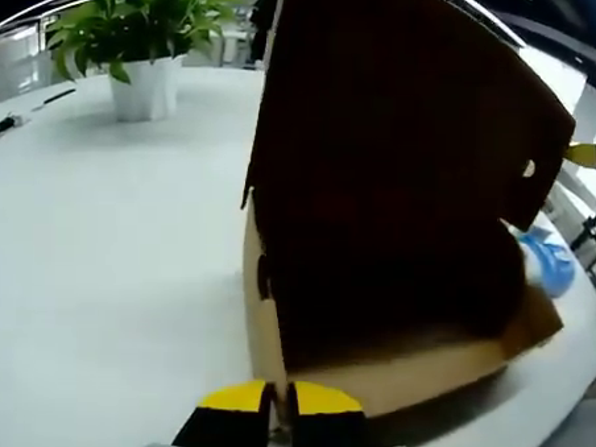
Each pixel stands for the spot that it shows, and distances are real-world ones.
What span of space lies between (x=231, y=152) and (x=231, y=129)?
0.298ft

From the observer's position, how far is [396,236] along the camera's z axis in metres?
0.248

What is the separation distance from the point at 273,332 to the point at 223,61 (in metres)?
3.626

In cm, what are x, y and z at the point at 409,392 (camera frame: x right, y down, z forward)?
(9.0, 12.8, 17.5)

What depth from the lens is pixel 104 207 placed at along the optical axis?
0.273m

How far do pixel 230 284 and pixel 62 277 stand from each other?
17.2 centimetres

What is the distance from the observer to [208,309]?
215 mm

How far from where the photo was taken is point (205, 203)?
31.2cm

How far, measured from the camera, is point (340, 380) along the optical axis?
0.177m

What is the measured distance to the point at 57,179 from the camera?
0.292m

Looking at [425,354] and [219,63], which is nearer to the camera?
[425,354]

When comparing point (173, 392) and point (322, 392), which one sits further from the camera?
point (173, 392)

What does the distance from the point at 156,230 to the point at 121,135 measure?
27.6 cm

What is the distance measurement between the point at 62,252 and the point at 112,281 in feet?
0.268

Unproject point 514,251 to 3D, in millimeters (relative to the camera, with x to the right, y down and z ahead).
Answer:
(244, 23, 241)

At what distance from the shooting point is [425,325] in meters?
0.234

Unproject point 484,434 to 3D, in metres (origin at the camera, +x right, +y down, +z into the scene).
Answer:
(0.186, 0.193, 0.162)

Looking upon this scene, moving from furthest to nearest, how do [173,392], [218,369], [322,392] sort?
[218,369] → [173,392] → [322,392]

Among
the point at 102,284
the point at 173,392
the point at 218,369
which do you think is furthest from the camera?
the point at 102,284

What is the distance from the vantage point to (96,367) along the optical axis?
0.149 metres

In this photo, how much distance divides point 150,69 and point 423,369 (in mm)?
574

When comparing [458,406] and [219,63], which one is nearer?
[458,406]

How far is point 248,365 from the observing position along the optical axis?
18.7 cm
